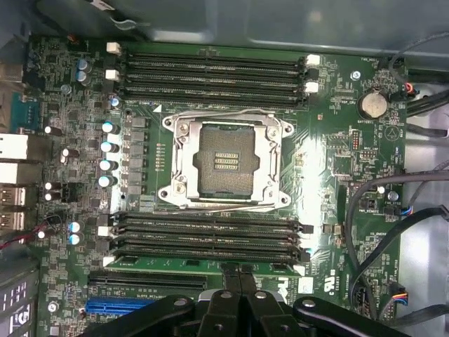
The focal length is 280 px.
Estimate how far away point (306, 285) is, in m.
0.217
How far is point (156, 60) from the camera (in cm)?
21.4
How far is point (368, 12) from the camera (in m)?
0.164
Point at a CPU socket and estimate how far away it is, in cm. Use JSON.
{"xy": [226, 157], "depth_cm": 21.5}
